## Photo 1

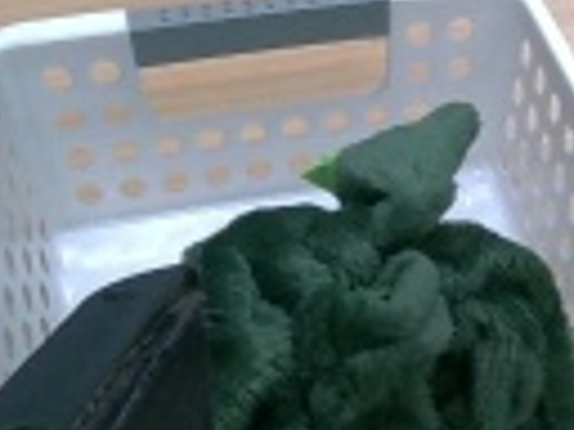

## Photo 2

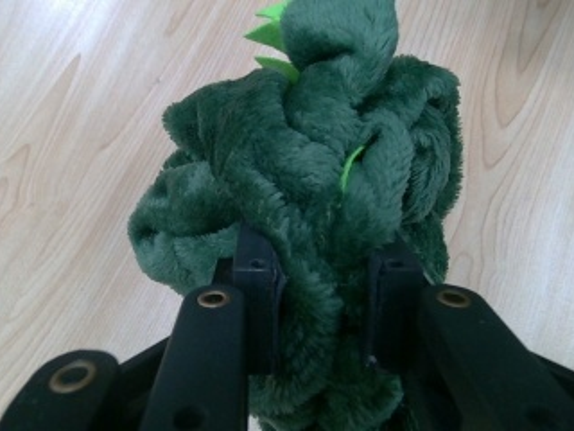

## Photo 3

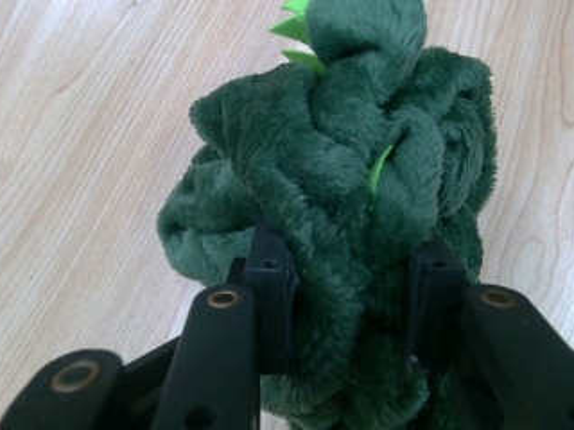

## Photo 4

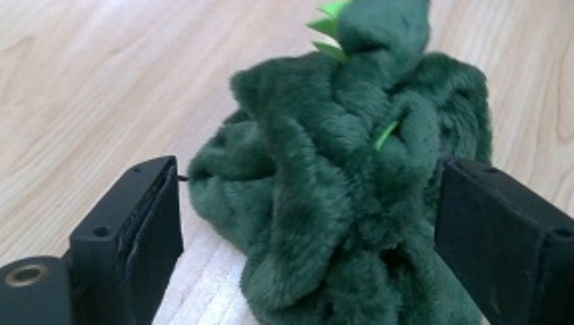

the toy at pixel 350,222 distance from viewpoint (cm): 11.7
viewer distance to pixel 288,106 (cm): 13.3
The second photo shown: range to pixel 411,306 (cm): 7.7
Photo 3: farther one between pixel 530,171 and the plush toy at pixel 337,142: pixel 530,171
